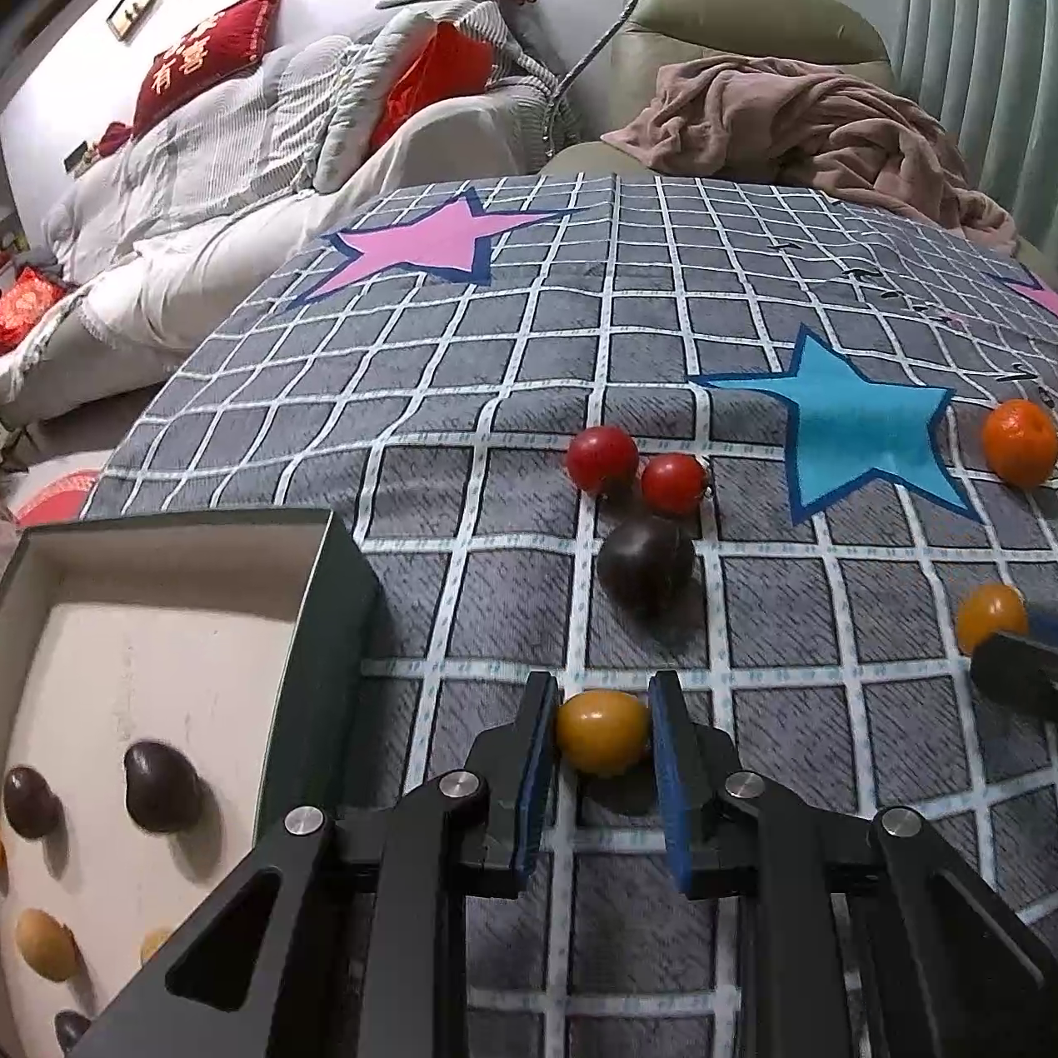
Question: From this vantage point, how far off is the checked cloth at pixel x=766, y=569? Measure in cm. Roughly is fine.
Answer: approximately 15 centimeters

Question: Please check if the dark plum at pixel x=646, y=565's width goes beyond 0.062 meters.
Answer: no

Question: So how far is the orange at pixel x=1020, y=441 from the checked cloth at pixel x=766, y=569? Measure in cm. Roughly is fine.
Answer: approximately 13 centimeters

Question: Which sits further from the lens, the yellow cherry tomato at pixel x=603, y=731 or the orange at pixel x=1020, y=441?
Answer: the orange

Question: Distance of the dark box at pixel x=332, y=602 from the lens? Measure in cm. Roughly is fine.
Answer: approximately 12 centimeters

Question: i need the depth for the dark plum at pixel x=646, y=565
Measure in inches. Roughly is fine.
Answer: approximately 5 inches

